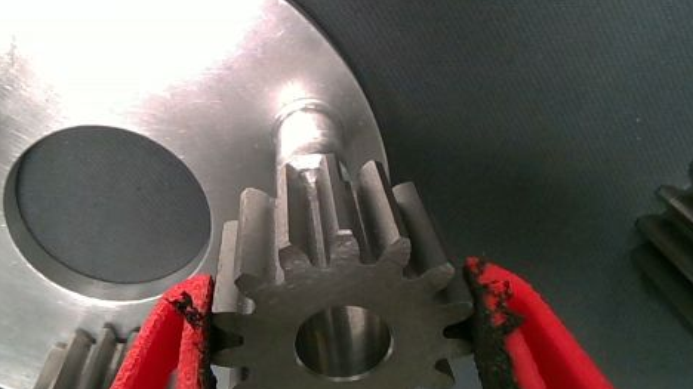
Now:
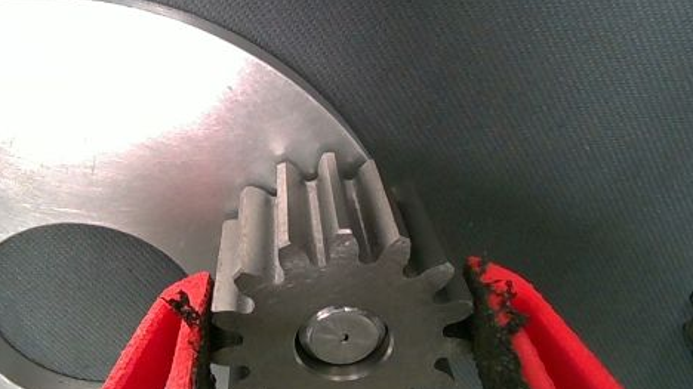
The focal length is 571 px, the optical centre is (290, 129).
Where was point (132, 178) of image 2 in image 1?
[145, 89]
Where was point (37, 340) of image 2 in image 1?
[63, 245]
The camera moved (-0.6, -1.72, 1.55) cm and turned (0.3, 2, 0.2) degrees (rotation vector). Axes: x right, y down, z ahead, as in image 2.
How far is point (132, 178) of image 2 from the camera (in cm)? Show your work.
In image 1: (145, 89)
Lens distortion: small
With the camera's turn undone = (145, 89) rotated by (-0.3, -2, -0.2) degrees = (124, 92)
Shift in y = 92 - 178 = -86 px
Pixels from centre = 92 - 129 = -37 px
Depth = (focal length * move down - pixels from centre * move ahead) / shift = (571 * (-1.72) - (-37) * 1.55) / (-86) = (-982.12 - (-57.35)) / (-86) = -924.77 / (-86) = 10.8 cm
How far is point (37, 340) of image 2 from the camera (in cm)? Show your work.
In image 1: (63, 245)
Lens distortion: small
With the camera's turn undone = (63, 245) rotated by (-0.3, -2, -0.2) degrees = (40, 251)
Shift in y = 251 - 340 = -89 px
Pixels from centre = 251 - 129 = 122 px
Depth = (focal length * move down - pixels from centre * move ahead) / shift = (571 * (-1.72) - 122 * 1.55) / (-89) = (-982.12 - 189.1) / (-89) = -1171.22 / (-89) = 13.2 cm
